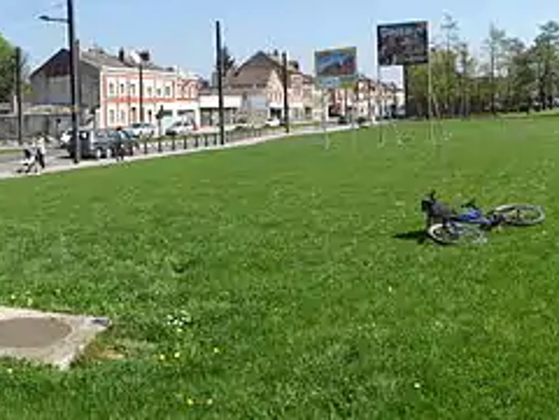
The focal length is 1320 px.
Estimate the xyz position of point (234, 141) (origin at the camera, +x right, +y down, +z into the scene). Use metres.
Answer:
(-2.44, -3.65, 70.36)

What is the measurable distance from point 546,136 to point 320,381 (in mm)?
38778

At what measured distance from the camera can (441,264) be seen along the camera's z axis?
11.3 metres

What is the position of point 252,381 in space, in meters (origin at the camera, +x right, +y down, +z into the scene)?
(-0.16, 0.99, 7.66)

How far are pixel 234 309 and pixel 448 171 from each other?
1556 cm

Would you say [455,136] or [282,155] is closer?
[282,155]

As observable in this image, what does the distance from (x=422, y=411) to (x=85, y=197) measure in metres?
17.5

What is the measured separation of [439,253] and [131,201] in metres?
10.5

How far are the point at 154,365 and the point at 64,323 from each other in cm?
179

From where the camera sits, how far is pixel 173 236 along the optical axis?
611 inches

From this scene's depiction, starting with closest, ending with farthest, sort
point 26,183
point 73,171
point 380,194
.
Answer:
point 380,194 < point 26,183 < point 73,171

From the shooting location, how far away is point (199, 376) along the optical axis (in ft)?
25.8

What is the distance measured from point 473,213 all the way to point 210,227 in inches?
164

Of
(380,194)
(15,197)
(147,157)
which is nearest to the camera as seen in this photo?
(380,194)

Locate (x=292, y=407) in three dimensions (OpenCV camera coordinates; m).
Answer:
(0.06, 1.04, 7.02)

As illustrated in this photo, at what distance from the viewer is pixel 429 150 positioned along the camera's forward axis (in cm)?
3662

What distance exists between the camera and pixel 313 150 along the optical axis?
43.4 m

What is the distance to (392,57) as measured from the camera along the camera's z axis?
5398 centimetres

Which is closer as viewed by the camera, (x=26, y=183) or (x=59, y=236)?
(x=59, y=236)

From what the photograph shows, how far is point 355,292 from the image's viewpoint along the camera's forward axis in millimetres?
10212

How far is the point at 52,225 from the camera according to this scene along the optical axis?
17831 millimetres

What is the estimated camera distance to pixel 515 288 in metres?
9.89
